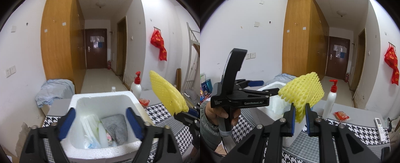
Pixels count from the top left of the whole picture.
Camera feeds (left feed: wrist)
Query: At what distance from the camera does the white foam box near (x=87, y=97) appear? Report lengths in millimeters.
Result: 212
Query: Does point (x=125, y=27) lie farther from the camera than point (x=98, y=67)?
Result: Nope.
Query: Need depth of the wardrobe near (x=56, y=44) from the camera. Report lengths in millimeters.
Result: 965
